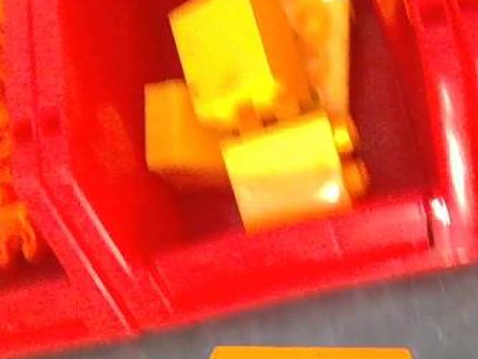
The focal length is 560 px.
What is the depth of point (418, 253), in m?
0.18
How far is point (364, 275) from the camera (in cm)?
18.5
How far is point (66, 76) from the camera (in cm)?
16.7
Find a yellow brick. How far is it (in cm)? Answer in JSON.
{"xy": [244, 69], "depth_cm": 18.4}
